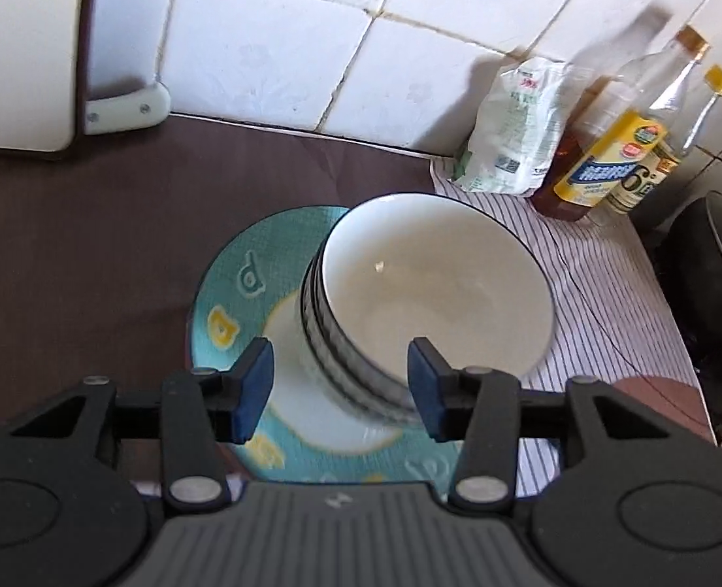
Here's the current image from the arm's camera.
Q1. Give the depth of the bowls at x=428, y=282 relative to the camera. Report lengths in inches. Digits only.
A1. 9.9

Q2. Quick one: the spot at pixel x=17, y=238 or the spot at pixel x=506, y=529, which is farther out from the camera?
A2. spot at pixel x=17, y=238

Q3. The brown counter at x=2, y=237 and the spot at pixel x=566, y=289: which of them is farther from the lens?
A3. spot at pixel x=566, y=289

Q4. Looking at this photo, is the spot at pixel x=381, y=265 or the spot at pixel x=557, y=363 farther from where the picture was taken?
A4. spot at pixel x=557, y=363

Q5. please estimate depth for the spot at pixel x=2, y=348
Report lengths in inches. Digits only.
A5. 9.0

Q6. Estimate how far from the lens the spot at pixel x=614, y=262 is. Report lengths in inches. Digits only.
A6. 20.9

